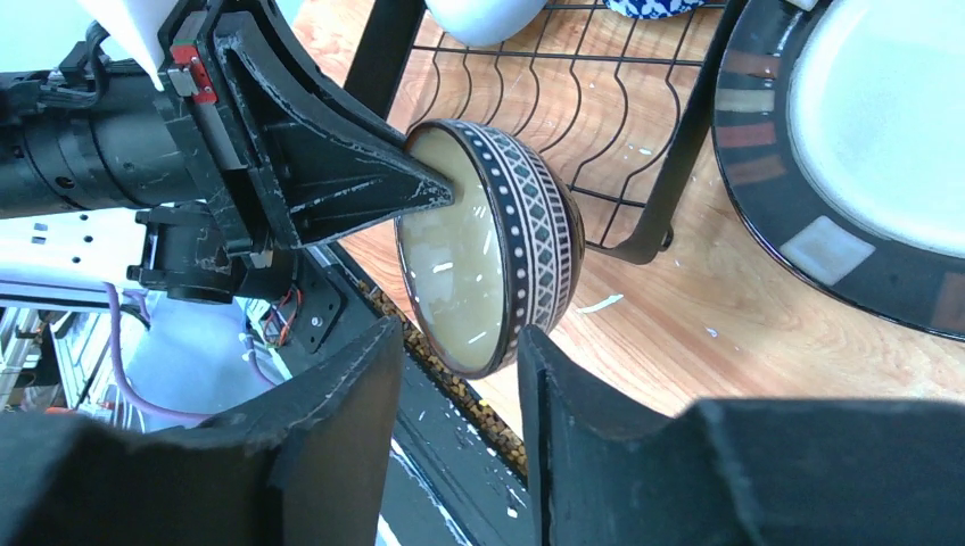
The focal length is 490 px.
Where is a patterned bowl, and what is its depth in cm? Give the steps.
Location: (491, 249)
Opposite edges: (470, 378), (504, 133)
Apparent size = √((504 − 470)² + (378 − 133)²) = 247 px
Actual size ≈ 9.8 cm
Distance from the camera = focal length × actual size ÷ apparent size = 490 × 9.8 ÷ 247 = 19.4 cm
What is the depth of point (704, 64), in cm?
24.6
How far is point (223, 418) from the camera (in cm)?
7.5
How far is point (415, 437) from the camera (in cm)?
40.1
